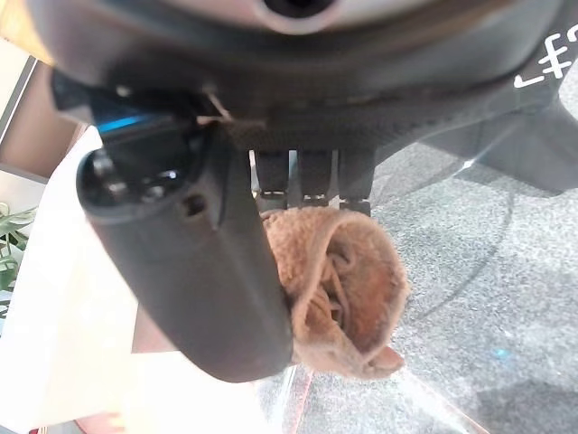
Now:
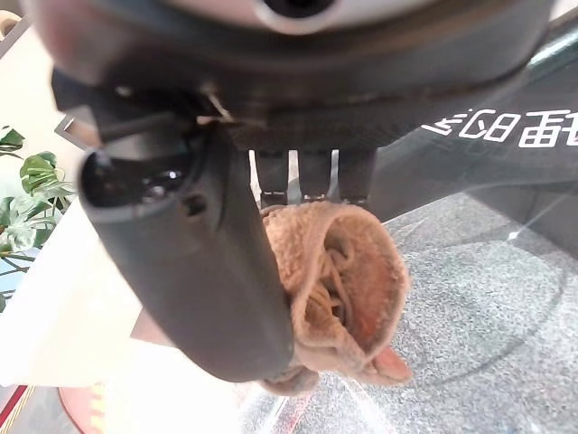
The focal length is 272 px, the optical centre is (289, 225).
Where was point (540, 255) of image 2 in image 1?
[488, 183]
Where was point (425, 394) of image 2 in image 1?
[412, 329]
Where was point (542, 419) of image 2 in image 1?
[512, 325]
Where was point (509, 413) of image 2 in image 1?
[485, 327]
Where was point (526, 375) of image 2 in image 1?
[493, 291]
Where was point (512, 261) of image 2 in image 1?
[465, 195]
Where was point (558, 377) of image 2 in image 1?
[519, 286]
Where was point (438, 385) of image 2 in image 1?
[422, 318]
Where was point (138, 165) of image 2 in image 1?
on the gripper
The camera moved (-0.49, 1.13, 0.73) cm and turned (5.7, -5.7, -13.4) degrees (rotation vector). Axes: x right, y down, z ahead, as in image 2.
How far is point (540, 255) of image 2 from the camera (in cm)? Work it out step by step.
Same point in image 1: (488, 183)
Lens distortion: small
Corrected for the turn = (488, 183) rotated by (-5.7, 5.7, 13.4) degrees = (534, 262)
Shift in y = 262 − 255 = 7 px, too small to triangulate
Depth ≈ 38.8 cm
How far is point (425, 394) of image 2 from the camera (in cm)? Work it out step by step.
Same point in image 1: (412, 329)
Lens distortion: small
Corrected for the turn = (412, 329) rotated by (-5.7, 5.7, 13.4) degrees = (419, 400)
Shift in x = 419 − 425 = -6 px, too small to triangulate
Depth ≈ 40.2 cm
